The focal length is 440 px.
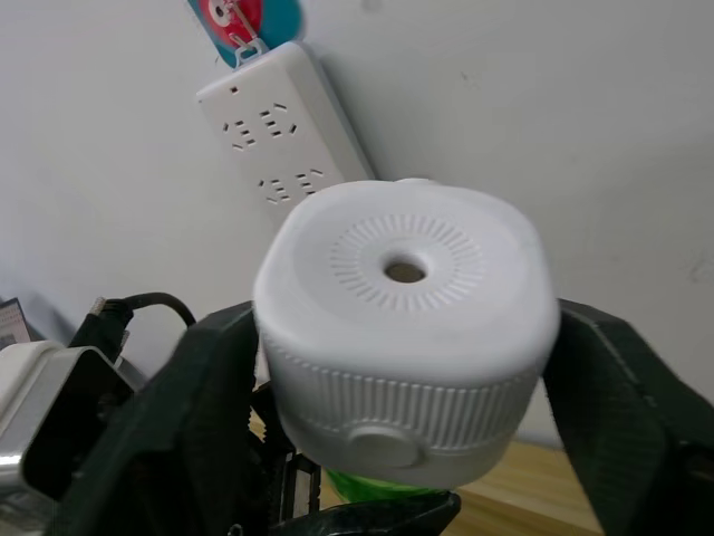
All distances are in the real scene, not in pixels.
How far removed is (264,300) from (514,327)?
0.143 ft

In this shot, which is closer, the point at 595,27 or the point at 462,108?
the point at 595,27

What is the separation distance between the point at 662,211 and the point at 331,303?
0.664ft

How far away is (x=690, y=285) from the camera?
226 mm

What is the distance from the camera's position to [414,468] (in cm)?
8.4

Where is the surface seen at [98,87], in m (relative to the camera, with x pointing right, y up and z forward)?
(-0.192, 0.135, 0.319)

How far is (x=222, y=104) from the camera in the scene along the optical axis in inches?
9.44

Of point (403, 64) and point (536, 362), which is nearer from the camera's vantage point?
point (536, 362)

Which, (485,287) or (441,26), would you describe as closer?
(485,287)

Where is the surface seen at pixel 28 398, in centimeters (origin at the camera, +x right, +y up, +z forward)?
(-8.7, -3.4, 11.4)

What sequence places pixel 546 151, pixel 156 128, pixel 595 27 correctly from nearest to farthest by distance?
pixel 595 27
pixel 546 151
pixel 156 128

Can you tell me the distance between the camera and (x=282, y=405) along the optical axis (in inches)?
3.36

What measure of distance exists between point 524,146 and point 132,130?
292 millimetres

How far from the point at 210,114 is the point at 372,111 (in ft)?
0.30

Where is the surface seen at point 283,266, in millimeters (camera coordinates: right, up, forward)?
(-14, 1, 85)

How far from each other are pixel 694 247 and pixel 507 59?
13.0cm

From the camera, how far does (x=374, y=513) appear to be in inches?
4.94

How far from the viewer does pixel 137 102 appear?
31.3cm

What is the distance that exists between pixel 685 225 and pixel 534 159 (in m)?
0.08

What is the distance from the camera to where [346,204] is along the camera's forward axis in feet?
0.33

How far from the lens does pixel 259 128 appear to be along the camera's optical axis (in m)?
0.24

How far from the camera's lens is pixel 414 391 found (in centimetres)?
7.1

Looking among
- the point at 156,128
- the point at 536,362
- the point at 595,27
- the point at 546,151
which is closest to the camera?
the point at 536,362
